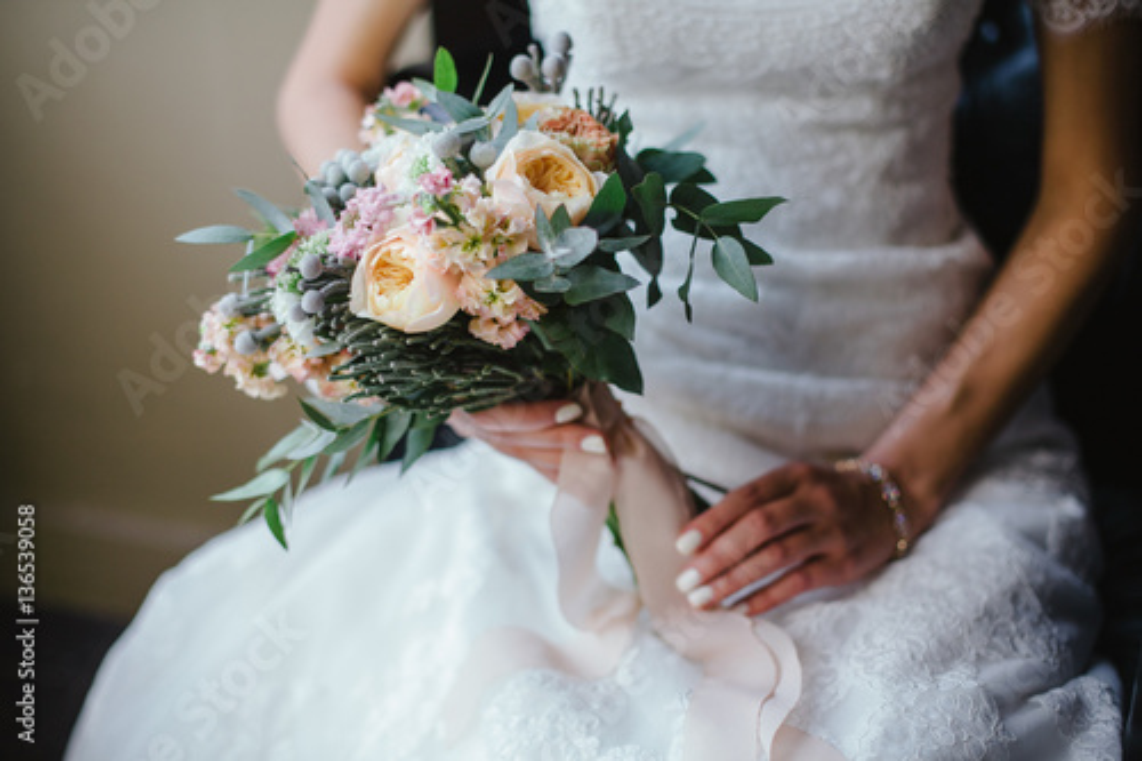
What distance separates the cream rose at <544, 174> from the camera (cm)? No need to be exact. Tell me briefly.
The depth of the cream rose at <544, 174> is 83 cm.
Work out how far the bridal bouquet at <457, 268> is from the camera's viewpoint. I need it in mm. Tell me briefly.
The camera sees the bridal bouquet at <457, 268> at a depth of 816 mm.
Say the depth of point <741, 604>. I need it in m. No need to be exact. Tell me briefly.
The depth of point <741, 604> is 0.98 m.
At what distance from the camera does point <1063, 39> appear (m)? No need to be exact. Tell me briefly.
Point <1063, 39> has a depth from the camera of 1.09 m.
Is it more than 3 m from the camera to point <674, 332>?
nope
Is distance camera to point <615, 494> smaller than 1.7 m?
yep
